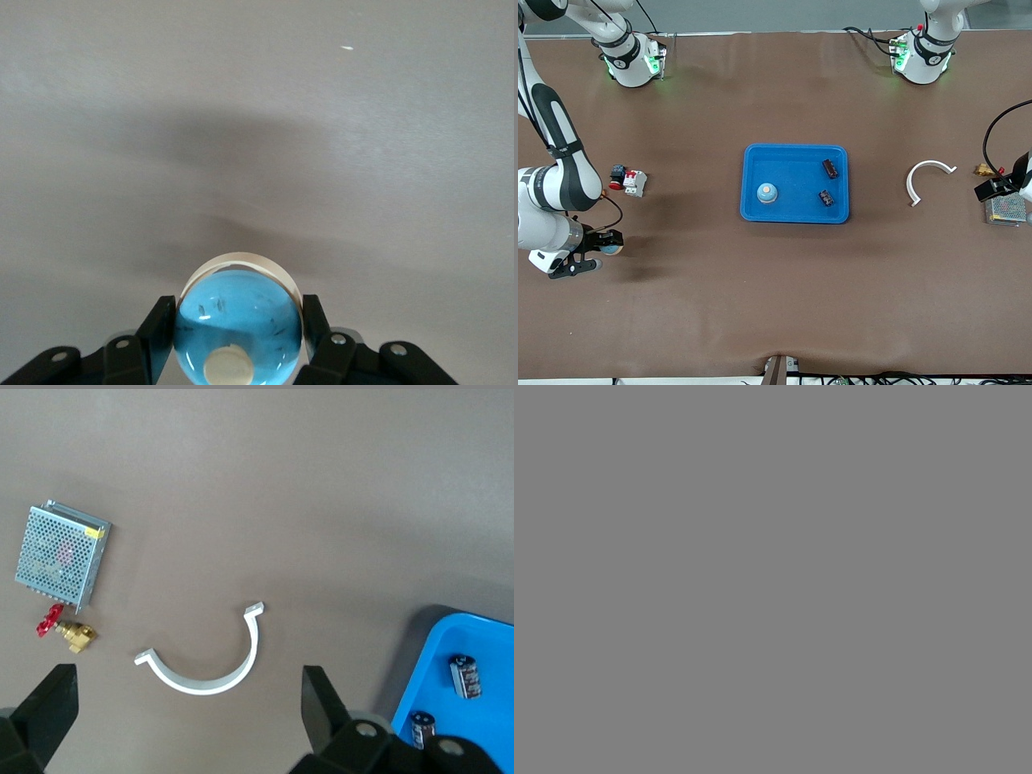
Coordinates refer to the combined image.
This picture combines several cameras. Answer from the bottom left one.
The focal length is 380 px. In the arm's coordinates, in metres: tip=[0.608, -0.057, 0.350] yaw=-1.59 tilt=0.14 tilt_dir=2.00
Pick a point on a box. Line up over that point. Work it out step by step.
Box: at (61, 552)
Where the gripper would land: (239, 549)
Error right in the image: about -0.237 m
Error up in the image: about 0.001 m
Image right, in the arm's axes = (cos(yaw), sin(yaw)) = (cos(-1.59), sin(-1.59)) = (-0.019, -1.000)
Image up, in the arm's axes = (-sin(yaw), cos(yaw)) = (1.000, -0.019)
Move = error right * image right + error up * image up = -0.237 * (-0.019, -1.000) + 0.001 * (1.000, -0.019) = (0.006, 0.237) m
New position = tip + move = (0.608, -0.057) + (0.006, 0.237) = (0.614, 0.180) m
Length of the move = sqrt(0.006^2 + 0.237^2) = 0.237 m
Lined up already (within 0.02 m)? 0.237 >= 0.02, so no
